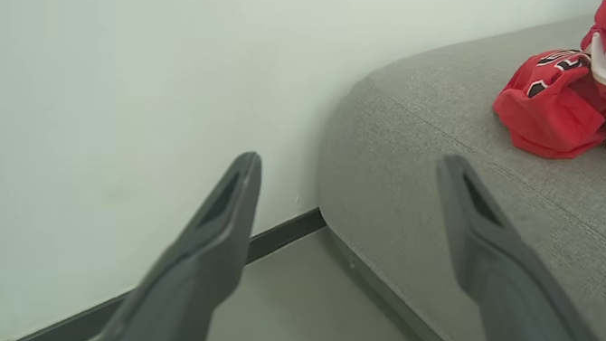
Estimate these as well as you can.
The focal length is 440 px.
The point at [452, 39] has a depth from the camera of 69.0 centimetres.
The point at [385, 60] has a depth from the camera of 63.0 centimetres.
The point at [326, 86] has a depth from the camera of 59.1 centimetres.
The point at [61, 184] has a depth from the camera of 45.9 centimetres.
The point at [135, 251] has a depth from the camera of 56.1 centimetres.
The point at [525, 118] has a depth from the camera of 38.1 centimetres.
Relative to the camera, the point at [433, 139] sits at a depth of 44.7 centimetres.
